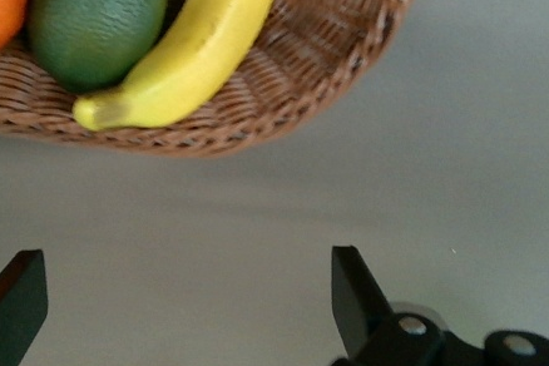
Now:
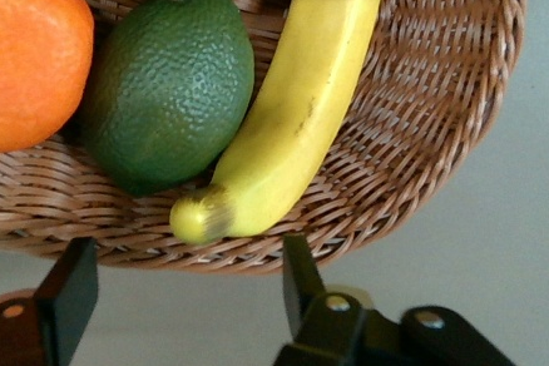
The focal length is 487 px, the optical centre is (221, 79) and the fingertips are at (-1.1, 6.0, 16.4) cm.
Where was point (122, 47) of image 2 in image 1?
out of view
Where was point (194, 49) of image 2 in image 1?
out of view
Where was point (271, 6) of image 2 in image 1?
out of view
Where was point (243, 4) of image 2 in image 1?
out of view
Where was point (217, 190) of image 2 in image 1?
[116, 91]
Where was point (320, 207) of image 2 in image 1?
[233, 108]
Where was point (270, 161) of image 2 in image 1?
[167, 70]
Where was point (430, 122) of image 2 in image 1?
[340, 37]
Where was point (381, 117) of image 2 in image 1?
[306, 30]
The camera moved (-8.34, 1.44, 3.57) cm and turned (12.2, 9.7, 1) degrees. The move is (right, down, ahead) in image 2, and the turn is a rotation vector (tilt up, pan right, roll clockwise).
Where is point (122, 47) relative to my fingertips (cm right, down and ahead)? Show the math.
Same point in image 1: out of view, so can't triangulate
Depth by eye ≈ 17.7 cm
Right of the camera = (x − centre x) × depth ÷ focal length = (122 − 221) × 17.7 ÷ 487 = -3.6 cm
Down from the camera = (y − centre y) × depth ÷ focal length = (47 − 79) × 17.7 ÷ 487 = -1.2 cm
Offset = (right, down, depth) − fingertips = (-3.6, -1.2, 17.7) − (-1.1, 6.0, 16.4) = (-2.5, -7.2, 1.3) cm
Between the fingers? no
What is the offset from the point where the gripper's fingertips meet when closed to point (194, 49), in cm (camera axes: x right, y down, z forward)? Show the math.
Same point in image 1: out of view, so can't triangulate
Depth by eye ≈ 17.6 cm
Right of the camera = (x − centre x) × depth ÷ focal length = (194 − 221) × 17.6 ÷ 487 = -1.0 cm
Down from the camera = (y − centre y) × depth ÷ focal length = (49 − 79) × 17.6 ÷ 487 = -1.1 cm
Offset = (right, down, depth) − fingertips = (-1.0, -1.1, 17.6) − (-1.1, 6.0, 16.4) = (0.1, -7.1, 1.2) cm
Between the fingers? no
